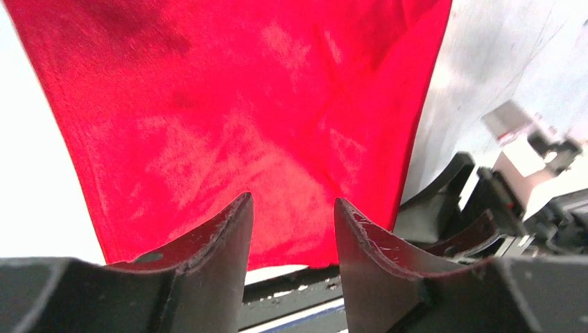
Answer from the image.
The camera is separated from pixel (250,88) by 18.8cm.
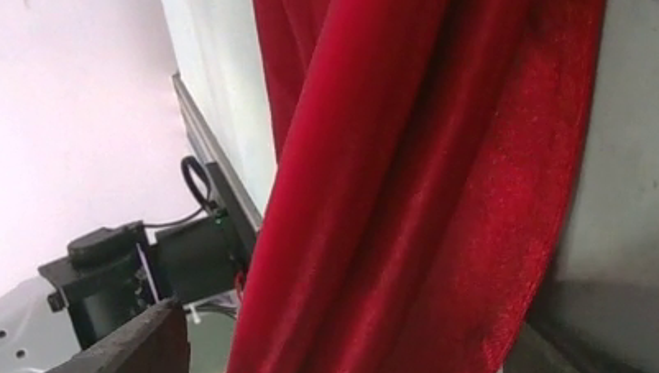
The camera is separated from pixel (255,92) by 36.6cm.
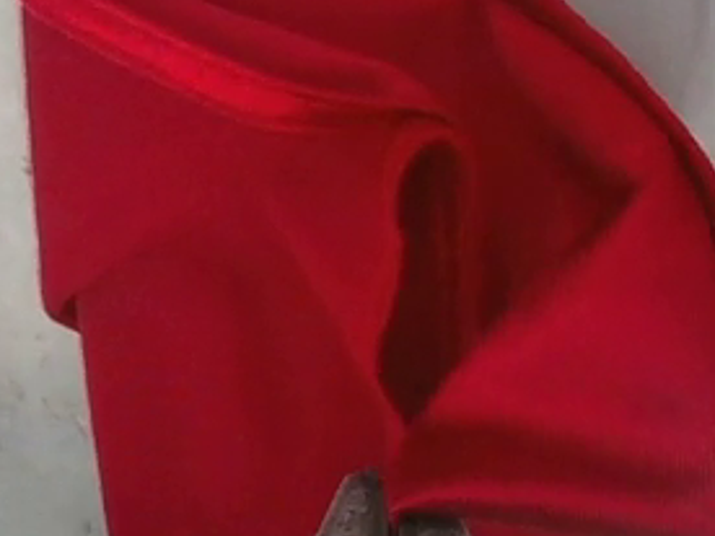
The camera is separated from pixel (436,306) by 15.4cm.
